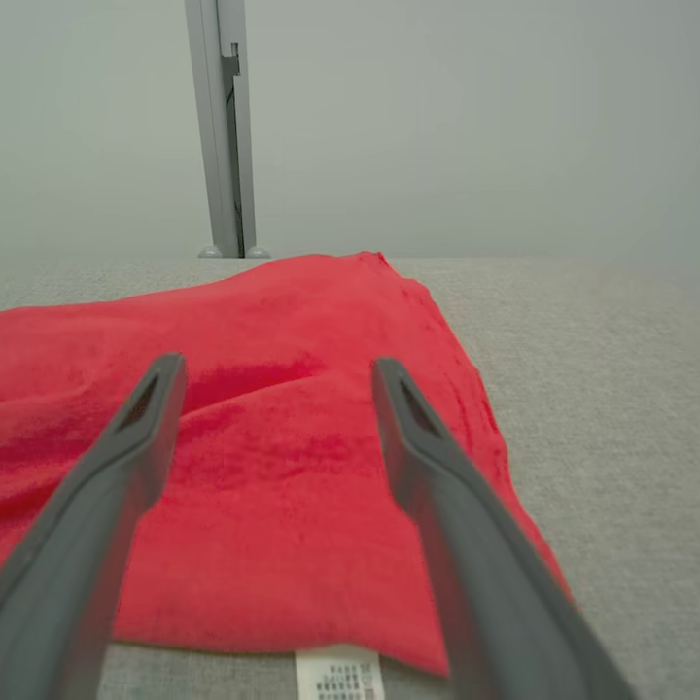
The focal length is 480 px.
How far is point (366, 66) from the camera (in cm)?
56.4
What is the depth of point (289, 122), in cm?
60.5
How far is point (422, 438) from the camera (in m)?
0.084
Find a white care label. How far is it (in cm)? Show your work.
Location: (335, 669)
Edges: (297, 672), (380, 672)
Apparent span = 380 − 297 = 83 px
Physical span ≈ 2.5 cm
Distance = focal length × physical span / apparent span = 480 × 2.5 / 83 = 14.5 cm
